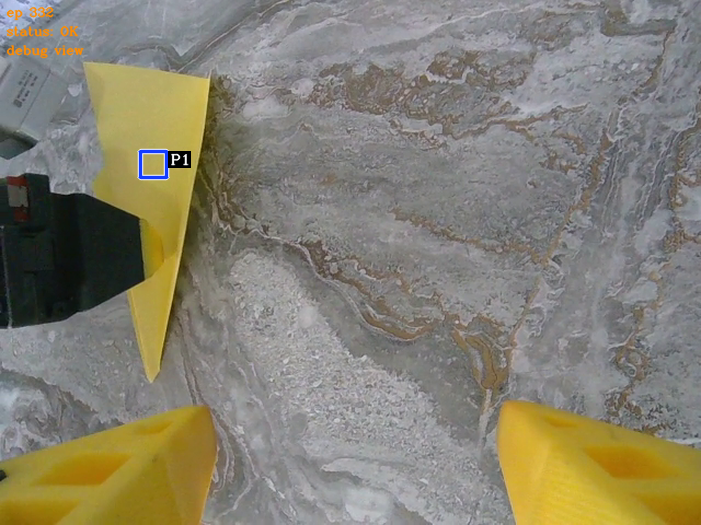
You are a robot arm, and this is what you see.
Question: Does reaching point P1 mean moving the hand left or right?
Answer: left

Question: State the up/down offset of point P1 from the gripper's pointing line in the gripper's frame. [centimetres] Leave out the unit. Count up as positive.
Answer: +1.0

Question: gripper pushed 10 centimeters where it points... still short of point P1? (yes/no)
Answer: yes

